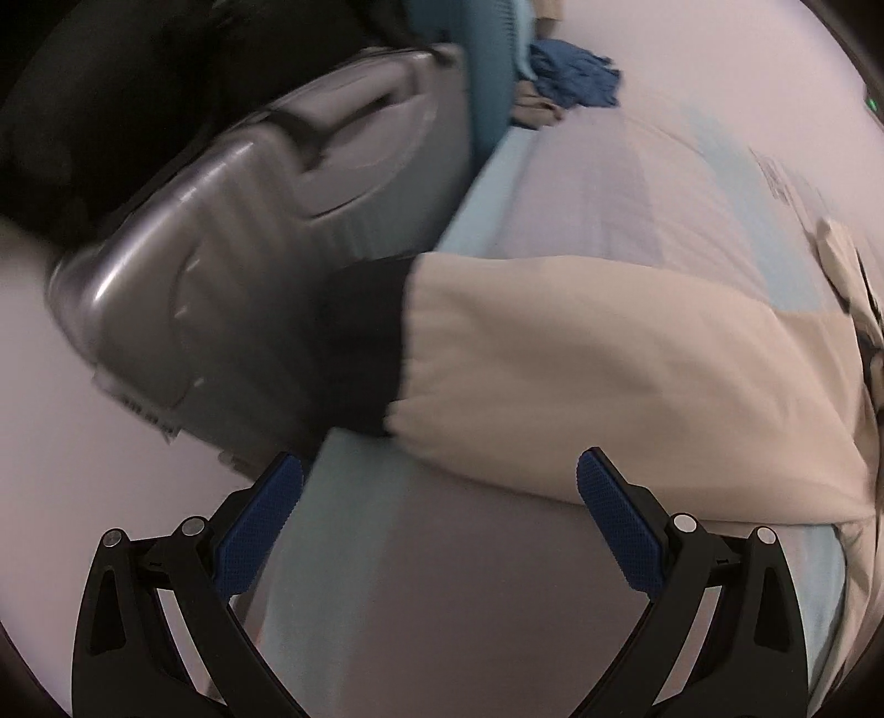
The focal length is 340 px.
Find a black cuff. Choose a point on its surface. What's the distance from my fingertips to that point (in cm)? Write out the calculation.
Where the fingertips would meet: pixel (437, 454), depth ≈ 13.1 cm
Black cuff: pixel (370, 343), depth ≈ 17.9 cm
Ahead = object depth - fingertip depth = 17.9 - 13.1 = 4.8 cm
Right of the fingertips ≈ -3.6 cm
Down from the fingertips ≈ -4.6 cm
Straight-line distance = sqrt(ahead^2 + right^2 + down^2) = sqrt(4.8^2 + (-3.6)^2 + (-4.6)^2) = 7.6 cm
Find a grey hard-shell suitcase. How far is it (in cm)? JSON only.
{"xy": [238, 220], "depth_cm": 12.8}
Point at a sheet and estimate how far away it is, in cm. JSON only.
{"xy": [635, 183], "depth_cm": 30.6}
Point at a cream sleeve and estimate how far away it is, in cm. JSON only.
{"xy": [580, 376], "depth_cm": 15.0}
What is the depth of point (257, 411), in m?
0.18
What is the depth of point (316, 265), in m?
0.19
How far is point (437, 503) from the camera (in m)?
0.16
